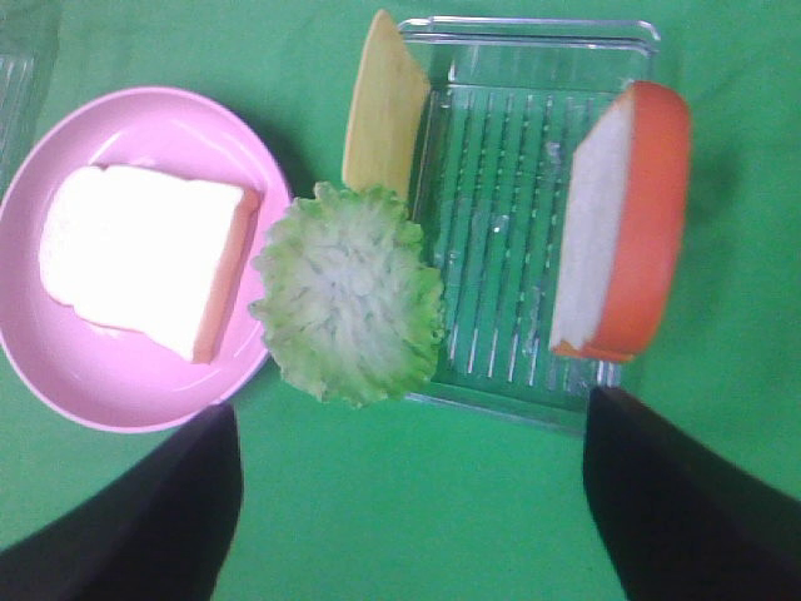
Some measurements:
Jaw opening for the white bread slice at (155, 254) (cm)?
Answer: 9.9 centimeters.
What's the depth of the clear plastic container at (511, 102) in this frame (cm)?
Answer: 36.6 centimeters.
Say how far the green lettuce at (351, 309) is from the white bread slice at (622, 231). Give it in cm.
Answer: 14.3 centimeters.
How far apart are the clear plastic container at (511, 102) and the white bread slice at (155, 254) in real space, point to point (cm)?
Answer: 23.0 centimeters.
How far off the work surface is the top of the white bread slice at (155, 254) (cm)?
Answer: 2.6 centimeters.
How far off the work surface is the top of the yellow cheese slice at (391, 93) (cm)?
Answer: 7.9 centimeters.
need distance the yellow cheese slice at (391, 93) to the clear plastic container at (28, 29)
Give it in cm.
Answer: 31.7 centimeters.
